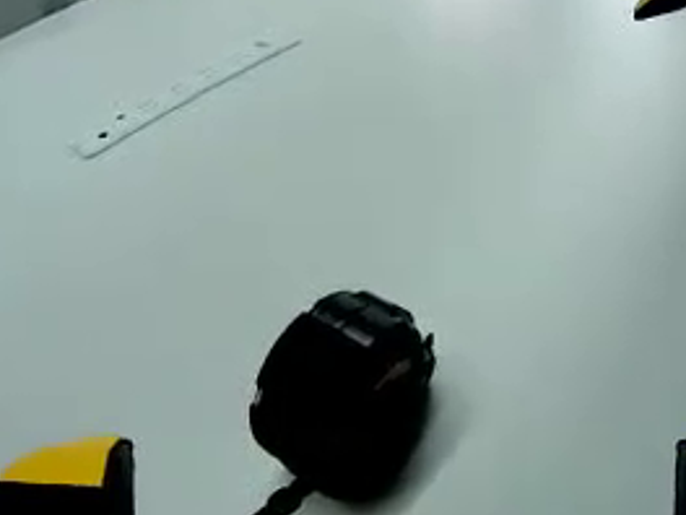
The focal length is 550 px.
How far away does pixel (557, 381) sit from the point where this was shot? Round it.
28 cm
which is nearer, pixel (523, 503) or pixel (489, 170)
pixel (523, 503)
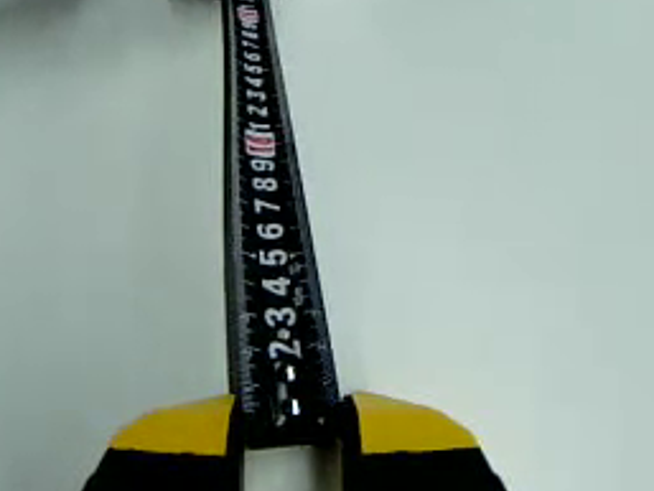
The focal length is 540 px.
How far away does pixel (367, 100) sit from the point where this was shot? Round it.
21 cm
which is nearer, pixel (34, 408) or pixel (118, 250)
pixel (34, 408)
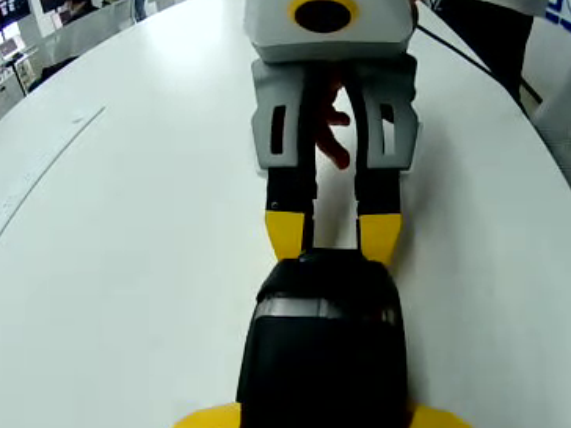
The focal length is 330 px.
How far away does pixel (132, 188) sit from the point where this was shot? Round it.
27 cm
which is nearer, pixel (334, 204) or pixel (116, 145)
pixel (334, 204)
